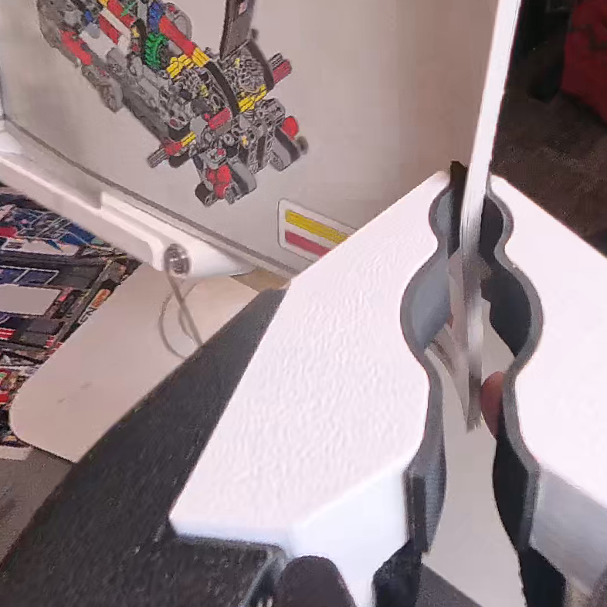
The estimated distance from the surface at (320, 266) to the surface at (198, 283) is 342 mm.
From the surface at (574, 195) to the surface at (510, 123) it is 335 mm.
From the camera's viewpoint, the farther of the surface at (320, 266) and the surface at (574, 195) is the surface at (574, 195).
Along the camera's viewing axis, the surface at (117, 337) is 434 mm out.
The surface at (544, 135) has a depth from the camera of 1551 mm.
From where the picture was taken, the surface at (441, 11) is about 130 mm away.
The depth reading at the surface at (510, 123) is 1608 mm.
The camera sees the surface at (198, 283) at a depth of 440 mm.
